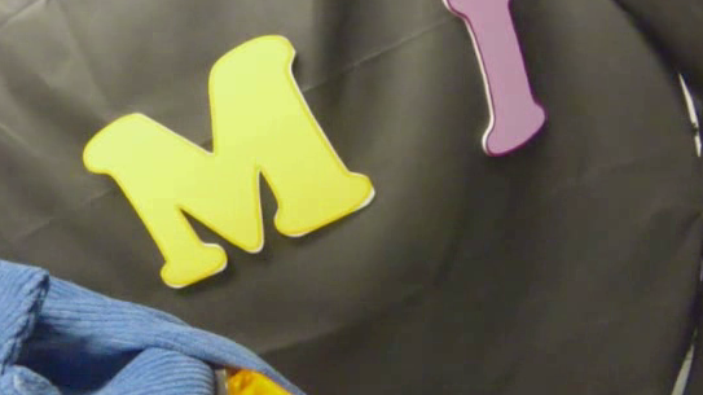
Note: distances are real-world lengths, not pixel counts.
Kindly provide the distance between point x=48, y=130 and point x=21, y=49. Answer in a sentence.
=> Going straight from point x=48, y=130 to point x=21, y=49 covers 0.169 m.
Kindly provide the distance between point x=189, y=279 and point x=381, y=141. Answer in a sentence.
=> Going straight from point x=189, y=279 to point x=381, y=141 covers 0.350 m.
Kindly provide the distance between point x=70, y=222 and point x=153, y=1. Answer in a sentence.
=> Going straight from point x=70, y=222 to point x=153, y=1 covers 0.404 m.
